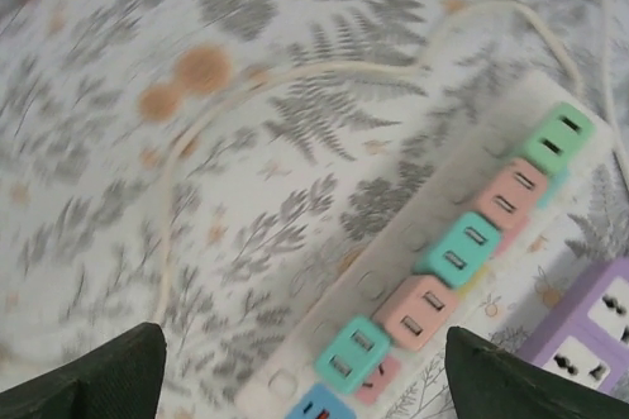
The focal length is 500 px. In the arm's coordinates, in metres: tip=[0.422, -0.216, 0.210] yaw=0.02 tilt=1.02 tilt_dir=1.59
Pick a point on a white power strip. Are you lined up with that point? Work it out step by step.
White power strip: at (276, 386)
Spot straight below the gripper: (306, 341)
Offset right in the image: about -0.020 m
Offset up in the image: about -0.029 m
Image right, in the arm's axes = (cos(yaw), sin(yaw)) = (cos(0.02), sin(0.02)) = (1.000, 0.020)
Image up, in the arm's axes = (-sin(yaw), cos(yaw)) = (-0.020, 1.000)
Move = offset right * image right + offset up * image up = -0.020 * (1.000, 0.020) + (-0.029) * (-0.020, 1.000) = (-0.019, -0.029) m
Goal = tip + move = (0.422, -0.216) + (-0.019, -0.029) = (0.403, -0.245) m
Distance to move = sqrt((-0.019)^2 + (-0.029)^2) = 0.035 m
Lined up (within 0.02 m)? 0.035 >= 0.02, so no
